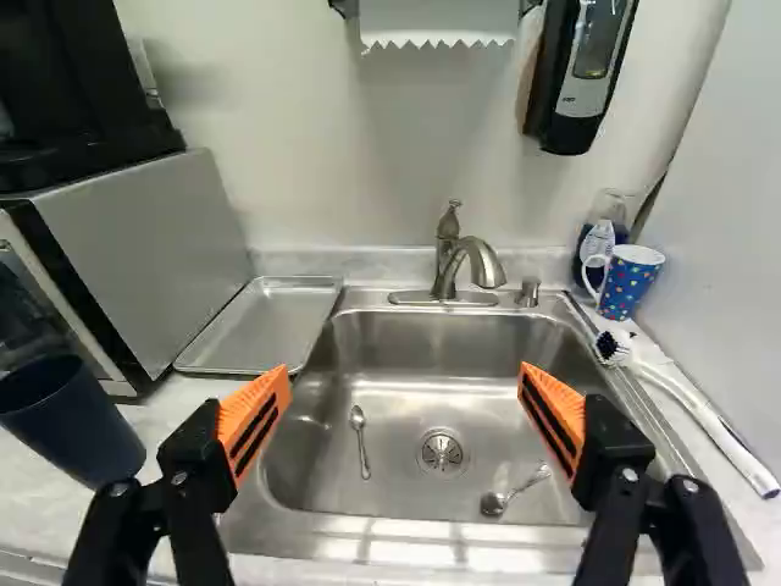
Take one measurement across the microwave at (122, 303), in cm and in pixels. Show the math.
Real size ≈ 31.3 cm
Edges: (93, 178), (143, 393)
Size in pixels = √((143 - 93)² + (393 - 178)²) = 221 px
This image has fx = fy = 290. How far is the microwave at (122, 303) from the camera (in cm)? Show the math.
Depth = focal length × real size / size in pixels = 290 × 31.3 / 221 = 41.1 cm
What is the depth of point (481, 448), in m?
0.623
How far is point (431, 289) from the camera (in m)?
0.727
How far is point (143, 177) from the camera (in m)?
0.431
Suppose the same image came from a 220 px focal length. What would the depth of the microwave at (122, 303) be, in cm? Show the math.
Depth = focal length × real size / size in pixels = 220 × 31.3 / 221 = 31.2 cm
